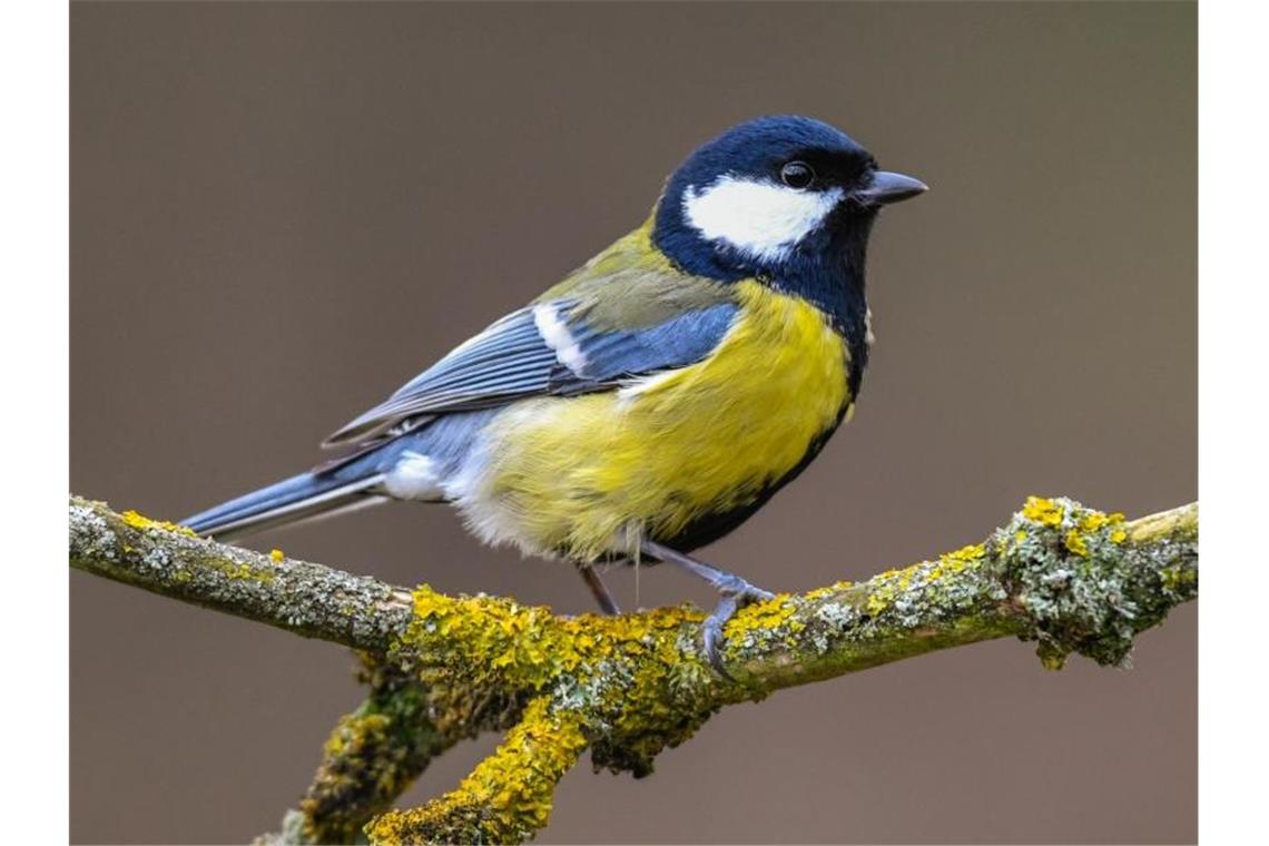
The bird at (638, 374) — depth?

32.9 cm.

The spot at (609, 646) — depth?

30.1 cm.

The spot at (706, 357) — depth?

32.5 cm.

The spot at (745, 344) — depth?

32.5 cm.

